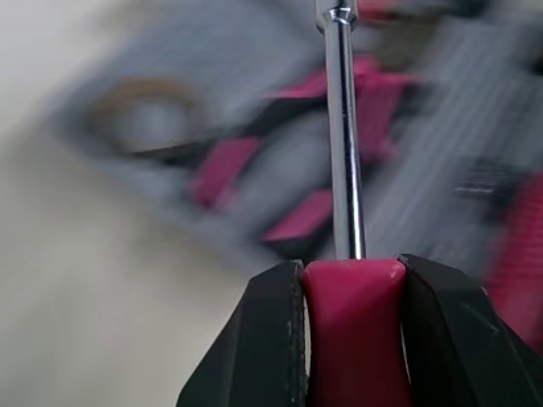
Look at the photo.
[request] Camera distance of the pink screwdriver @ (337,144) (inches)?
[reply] Approx. 4 in.
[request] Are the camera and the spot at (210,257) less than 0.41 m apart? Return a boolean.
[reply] True
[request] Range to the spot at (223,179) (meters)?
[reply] Approx. 0.17 m.
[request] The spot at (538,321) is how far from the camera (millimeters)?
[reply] Approx. 156 mm.
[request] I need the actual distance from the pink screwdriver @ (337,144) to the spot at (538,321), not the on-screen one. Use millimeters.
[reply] Approx. 98 mm.
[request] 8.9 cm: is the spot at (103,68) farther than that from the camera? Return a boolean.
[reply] True
